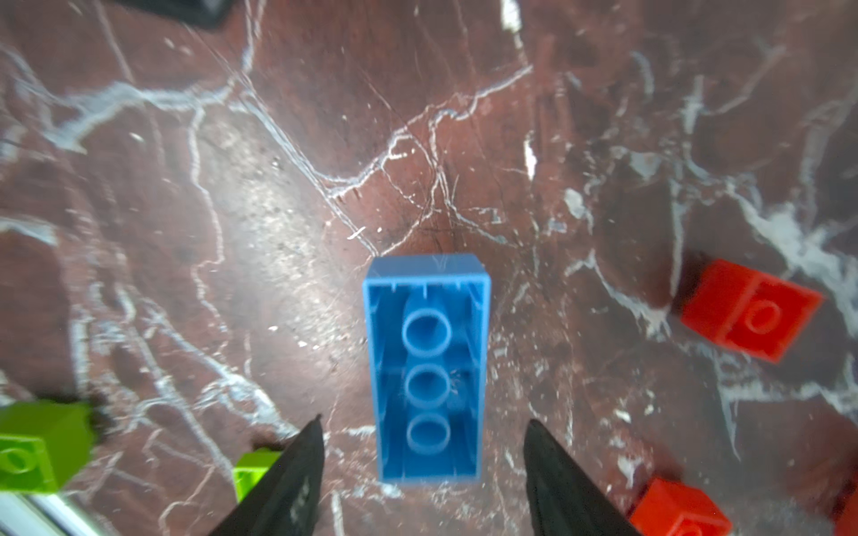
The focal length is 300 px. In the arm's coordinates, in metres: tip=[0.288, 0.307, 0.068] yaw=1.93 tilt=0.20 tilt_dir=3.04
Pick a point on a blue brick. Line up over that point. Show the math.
Blue brick: at (427, 367)
Spot straight below the gripper: (424, 433)
Error right in the image: about 0.000 m
Error up in the image: about 0.026 m
Image right, in the arm's axes = (cos(yaw), sin(yaw)) = (cos(1.93), sin(1.93)) = (-0.352, 0.936)
Image up, in the arm's axes = (-sin(yaw), cos(yaw)) = (-0.936, -0.352)
Move = error right * image right + error up * image up = 0.000 * (-0.352, 0.936) + 0.026 * (-0.936, -0.352) = (-0.024, -0.009) m
Target = tip + move = (0.288, 0.307) + (-0.024, -0.009) = (0.264, 0.298) m
Distance to move = sqrt((-0.024)^2 + (-0.009)^2) = 0.026 m
Already lined up (within 0.02 m)? 0.026 >= 0.02, so no
